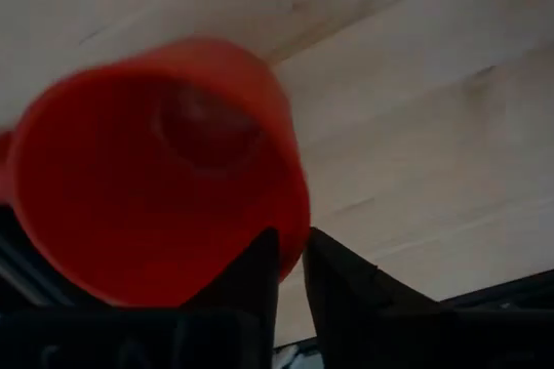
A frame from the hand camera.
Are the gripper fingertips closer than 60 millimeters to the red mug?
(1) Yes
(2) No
2
